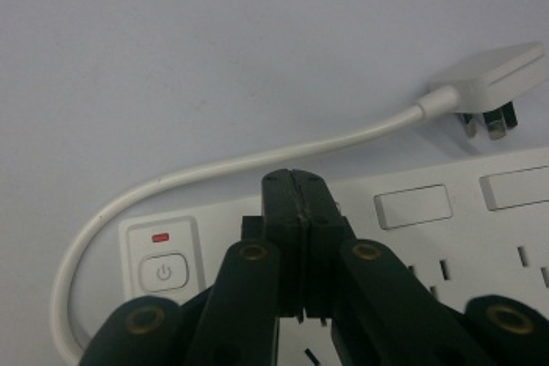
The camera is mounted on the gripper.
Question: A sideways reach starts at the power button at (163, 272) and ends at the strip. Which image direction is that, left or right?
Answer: right

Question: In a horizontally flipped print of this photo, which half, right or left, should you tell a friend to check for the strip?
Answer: left

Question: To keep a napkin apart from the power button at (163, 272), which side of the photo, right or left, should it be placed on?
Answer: right

